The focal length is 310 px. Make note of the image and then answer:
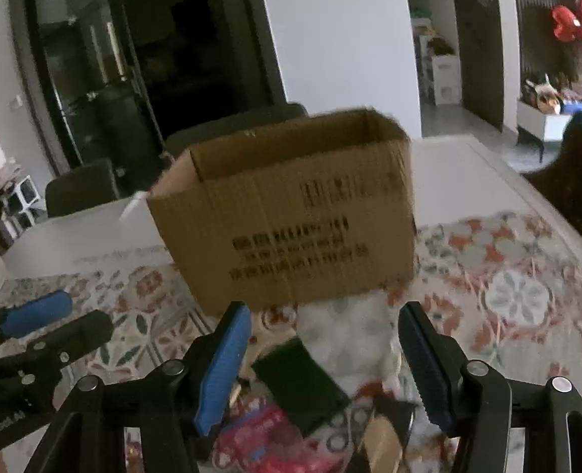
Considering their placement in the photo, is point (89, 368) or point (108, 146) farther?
point (108, 146)

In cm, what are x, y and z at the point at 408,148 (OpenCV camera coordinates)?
(9.1, -6.9, 22.4)

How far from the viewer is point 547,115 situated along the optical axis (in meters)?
1.417

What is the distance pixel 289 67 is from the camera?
1.188m

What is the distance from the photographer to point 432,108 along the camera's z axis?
2947 millimetres

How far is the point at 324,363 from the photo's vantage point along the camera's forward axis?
26.1 centimetres

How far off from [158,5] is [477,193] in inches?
65.22

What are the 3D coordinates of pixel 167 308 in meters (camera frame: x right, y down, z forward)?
(-0.159, 0.092, 0.368)

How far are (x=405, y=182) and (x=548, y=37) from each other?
8.530ft

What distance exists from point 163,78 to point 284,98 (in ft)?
2.306

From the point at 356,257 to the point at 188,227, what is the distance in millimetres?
154

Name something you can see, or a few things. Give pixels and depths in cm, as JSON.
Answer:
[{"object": "pink packet", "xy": [280, 446], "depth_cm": 18.5}, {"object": "dark green packet", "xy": [300, 385], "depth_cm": 23.8}, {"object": "white bag", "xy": [350, 330], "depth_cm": 28.2}]

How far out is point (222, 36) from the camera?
1.293 metres

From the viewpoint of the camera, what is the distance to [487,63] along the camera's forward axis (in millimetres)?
2088

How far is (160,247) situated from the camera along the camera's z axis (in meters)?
0.490

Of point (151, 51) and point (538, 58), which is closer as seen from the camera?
point (151, 51)

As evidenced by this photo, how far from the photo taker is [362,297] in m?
0.310

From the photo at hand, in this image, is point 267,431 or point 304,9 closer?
point 267,431
